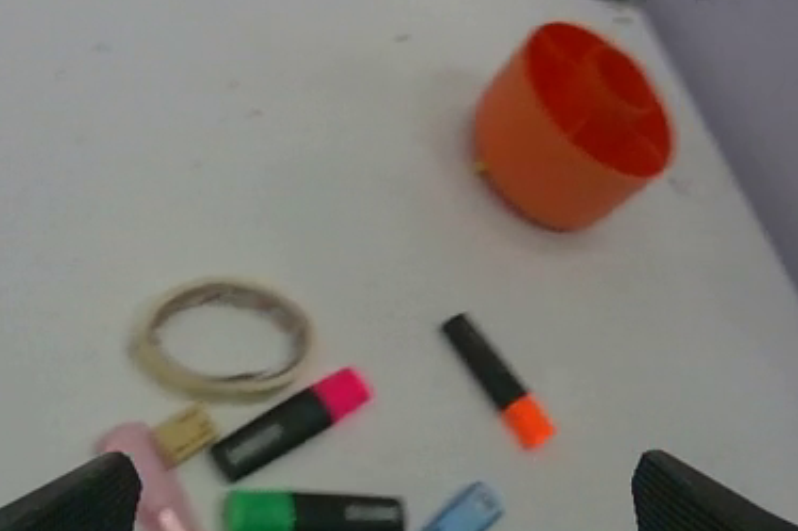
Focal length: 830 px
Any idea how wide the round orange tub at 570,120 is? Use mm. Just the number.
144
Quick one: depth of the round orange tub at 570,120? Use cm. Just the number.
62.6
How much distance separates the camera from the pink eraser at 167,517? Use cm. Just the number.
41.8
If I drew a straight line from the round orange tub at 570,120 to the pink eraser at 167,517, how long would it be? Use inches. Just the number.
16.3
